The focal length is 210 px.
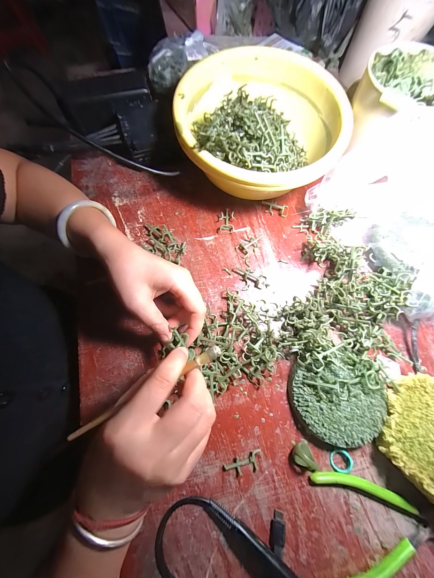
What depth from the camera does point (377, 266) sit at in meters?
0.288

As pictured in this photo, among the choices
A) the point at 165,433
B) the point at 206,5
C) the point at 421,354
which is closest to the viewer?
the point at 165,433

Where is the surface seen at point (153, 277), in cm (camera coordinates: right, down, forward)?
(-6.4, -1.2, 21.0)

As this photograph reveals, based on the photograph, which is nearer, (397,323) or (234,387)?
(234,387)

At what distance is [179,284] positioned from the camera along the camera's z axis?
0.213m

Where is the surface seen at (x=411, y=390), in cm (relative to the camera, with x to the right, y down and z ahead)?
(21.4, 11.2, 23.0)

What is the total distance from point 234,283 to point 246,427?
176 mm

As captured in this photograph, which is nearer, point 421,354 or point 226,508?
point 226,508

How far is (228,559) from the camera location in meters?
0.209

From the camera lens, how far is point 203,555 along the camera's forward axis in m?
0.209

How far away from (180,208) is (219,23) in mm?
479

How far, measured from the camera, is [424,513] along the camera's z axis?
0.699 feet

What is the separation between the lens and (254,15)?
475 mm

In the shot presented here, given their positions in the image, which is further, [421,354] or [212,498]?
[421,354]

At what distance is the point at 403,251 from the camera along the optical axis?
10.86 inches

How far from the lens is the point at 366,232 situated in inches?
11.80

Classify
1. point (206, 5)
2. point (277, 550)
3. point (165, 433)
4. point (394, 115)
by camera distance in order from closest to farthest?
point (165, 433) → point (277, 550) → point (394, 115) → point (206, 5)

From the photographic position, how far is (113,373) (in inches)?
10.06

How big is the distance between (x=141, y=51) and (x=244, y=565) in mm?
1376

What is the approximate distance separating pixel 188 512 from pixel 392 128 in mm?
491

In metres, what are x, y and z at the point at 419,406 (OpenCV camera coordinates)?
(0.216, 0.125, 0.222)

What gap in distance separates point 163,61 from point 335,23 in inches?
11.85

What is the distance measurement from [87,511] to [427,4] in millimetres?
704
